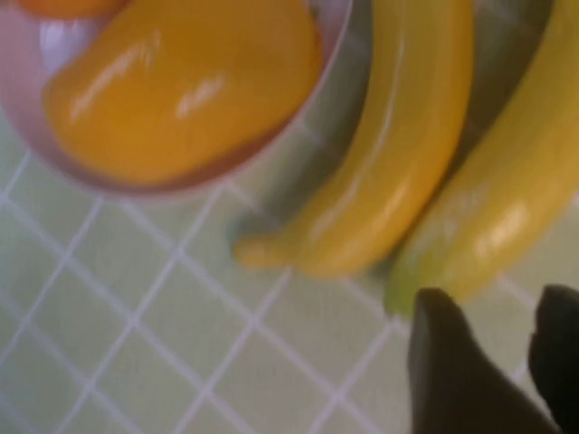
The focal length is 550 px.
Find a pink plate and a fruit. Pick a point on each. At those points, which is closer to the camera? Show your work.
Pink plate: at (37, 47), depth: about 29.0 cm
Fruit: at (516, 183), depth: about 19.9 cm
Comparison: 19.9 < 29.0
Closer to the camera: fruit
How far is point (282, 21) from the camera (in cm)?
22.5
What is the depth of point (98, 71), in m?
0.225
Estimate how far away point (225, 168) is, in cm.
24.7
